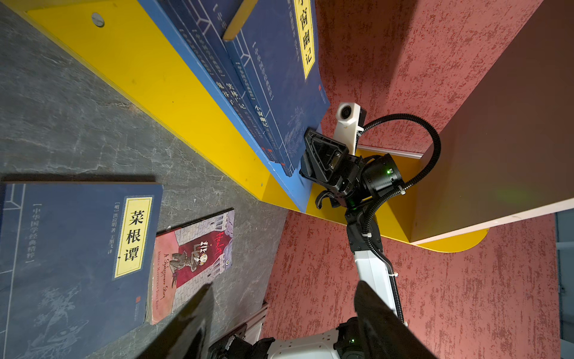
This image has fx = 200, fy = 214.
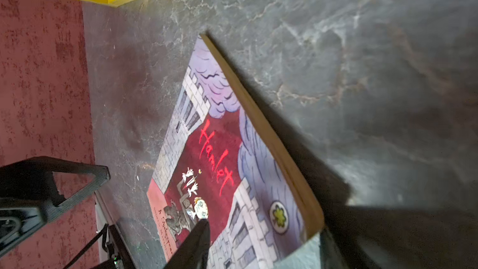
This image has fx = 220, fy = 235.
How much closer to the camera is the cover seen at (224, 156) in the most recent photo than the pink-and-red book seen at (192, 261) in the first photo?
23.7 centimeters
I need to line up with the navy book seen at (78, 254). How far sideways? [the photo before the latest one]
20.6 centimeters to the left
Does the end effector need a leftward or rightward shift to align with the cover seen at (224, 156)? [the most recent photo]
Left
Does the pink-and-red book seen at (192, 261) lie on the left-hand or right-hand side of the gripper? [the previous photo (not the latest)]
Left
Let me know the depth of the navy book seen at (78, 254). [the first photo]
About 20.3 centimeters
